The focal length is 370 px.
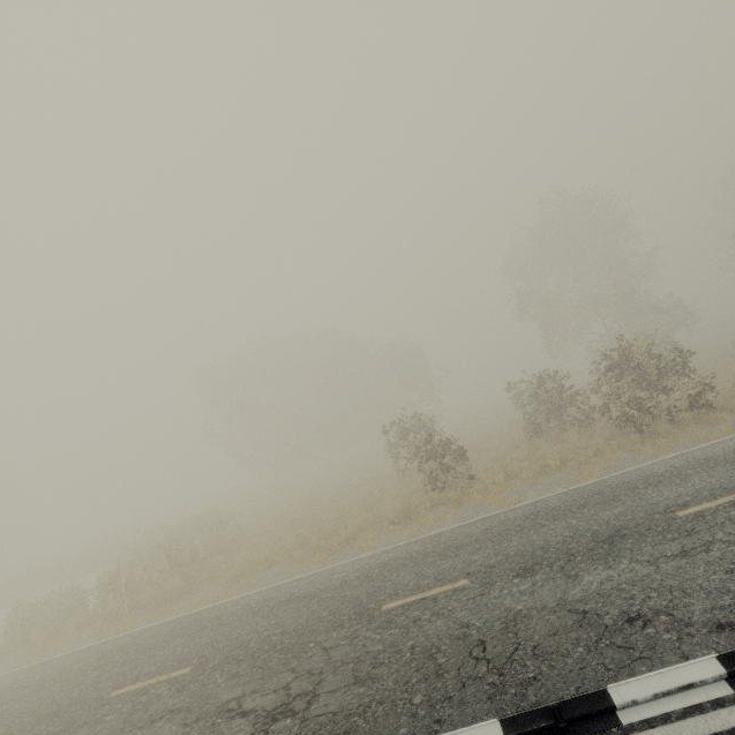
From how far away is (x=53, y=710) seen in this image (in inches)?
301

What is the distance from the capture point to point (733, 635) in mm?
4162

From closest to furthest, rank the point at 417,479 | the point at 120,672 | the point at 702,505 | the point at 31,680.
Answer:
1. the point at 702,505
2. the point at 120,672
3. the point at 31,680
4. the point at 417,479

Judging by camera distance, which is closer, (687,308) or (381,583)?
(381,583)

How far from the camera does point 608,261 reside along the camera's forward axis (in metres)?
34.8

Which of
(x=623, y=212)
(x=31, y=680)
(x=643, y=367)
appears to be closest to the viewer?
(x=31, y=680)

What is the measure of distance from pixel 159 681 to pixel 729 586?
984 centimetres

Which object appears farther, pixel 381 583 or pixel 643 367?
pixel 643 367

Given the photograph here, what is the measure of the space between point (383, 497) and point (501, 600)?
39.2 ft

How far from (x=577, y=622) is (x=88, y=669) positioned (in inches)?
449

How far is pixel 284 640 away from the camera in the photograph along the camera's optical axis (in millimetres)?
7238

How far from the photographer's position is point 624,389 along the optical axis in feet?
44.4

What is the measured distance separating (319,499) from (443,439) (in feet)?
34.5

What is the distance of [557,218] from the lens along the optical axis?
33.5 meters

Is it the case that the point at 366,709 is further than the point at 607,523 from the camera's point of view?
No

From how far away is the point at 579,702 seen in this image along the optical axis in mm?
3284

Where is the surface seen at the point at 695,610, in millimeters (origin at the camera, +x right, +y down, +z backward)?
(4126, 3078, -4650)

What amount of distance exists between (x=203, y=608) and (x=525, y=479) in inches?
443
